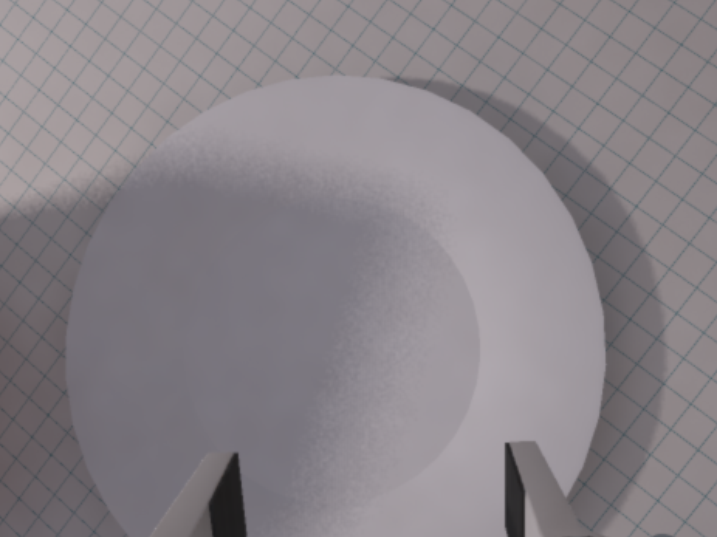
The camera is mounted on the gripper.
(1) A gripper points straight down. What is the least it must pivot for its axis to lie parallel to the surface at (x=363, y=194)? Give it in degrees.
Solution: 72 degrees.
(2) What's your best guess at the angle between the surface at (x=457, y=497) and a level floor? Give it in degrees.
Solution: 17 degrees.
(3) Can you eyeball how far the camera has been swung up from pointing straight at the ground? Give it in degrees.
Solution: 16 degrees.
